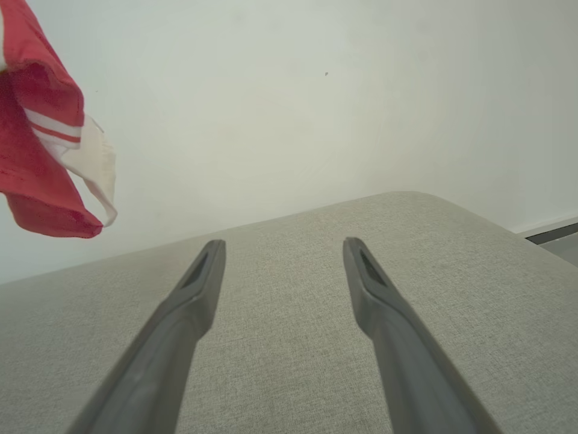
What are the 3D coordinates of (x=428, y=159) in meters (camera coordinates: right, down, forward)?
(0.308, -0.126, 0.641)

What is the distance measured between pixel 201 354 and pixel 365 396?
134mm

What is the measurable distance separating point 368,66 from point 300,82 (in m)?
0.13

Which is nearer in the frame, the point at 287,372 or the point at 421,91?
the point at 287,372

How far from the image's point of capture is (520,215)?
0.73 m

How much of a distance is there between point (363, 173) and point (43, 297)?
579 mm

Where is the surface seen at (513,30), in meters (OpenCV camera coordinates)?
(0.442, -0.368, 0.570)

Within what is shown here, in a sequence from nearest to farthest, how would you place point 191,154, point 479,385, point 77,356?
point 479,385
point 77,356
point 191,154

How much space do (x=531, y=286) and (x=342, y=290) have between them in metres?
0.17

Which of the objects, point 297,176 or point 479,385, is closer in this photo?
point 479,385

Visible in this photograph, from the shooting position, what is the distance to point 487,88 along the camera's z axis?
604 mm

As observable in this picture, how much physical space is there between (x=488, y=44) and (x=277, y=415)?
732mm

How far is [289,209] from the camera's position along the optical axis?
2.085 ft

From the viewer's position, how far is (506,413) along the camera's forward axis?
0.16 meters

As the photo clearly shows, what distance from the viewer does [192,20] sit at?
0.50 m

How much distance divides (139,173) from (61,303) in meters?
0.30

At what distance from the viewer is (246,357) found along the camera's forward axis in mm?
226

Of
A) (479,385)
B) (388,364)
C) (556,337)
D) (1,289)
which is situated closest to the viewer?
(388,364)

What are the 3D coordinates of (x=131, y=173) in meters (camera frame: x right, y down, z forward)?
(-0.298, -0.081, 0.566)

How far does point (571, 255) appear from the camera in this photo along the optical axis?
0.72 metres

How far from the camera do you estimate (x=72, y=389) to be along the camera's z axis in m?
0.22

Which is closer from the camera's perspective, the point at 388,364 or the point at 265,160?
the point at 388,364

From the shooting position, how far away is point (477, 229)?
1.166 feet
